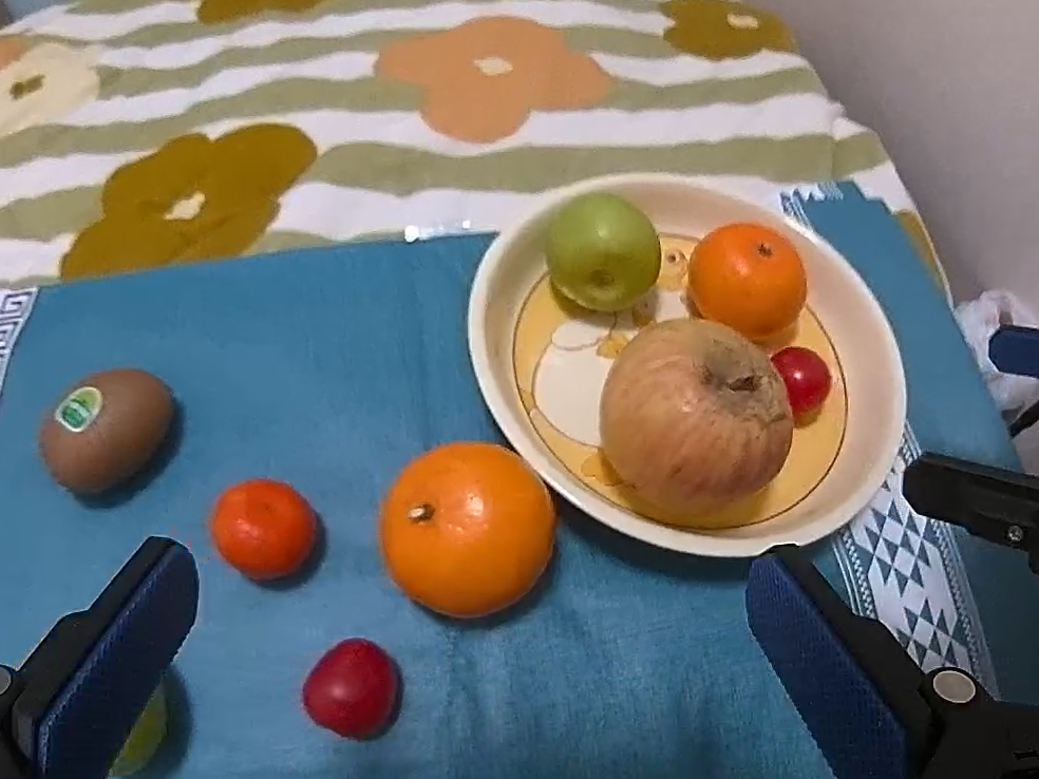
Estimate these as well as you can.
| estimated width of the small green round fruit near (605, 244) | 0.050 meters. |
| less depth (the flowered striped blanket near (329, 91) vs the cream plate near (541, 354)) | The cream plate. |
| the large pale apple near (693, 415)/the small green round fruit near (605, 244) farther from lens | The small green round fruit. |
